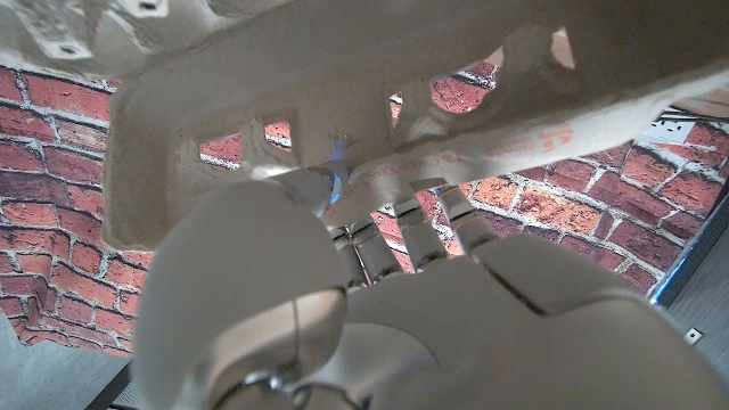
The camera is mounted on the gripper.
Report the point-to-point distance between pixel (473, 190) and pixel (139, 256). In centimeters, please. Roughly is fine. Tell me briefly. Roughly 77 cm in a straight line.
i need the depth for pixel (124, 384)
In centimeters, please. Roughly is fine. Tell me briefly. It's about 125 cm away.
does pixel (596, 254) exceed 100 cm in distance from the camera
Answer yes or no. no
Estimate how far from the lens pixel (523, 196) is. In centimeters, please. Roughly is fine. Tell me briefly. 54 cm, roughly.
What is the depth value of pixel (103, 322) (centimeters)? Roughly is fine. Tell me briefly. That's 64 cm.
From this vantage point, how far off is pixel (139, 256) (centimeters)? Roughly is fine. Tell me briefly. About 59 cm.
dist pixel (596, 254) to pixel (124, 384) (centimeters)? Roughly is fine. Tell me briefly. I get 196 cm.
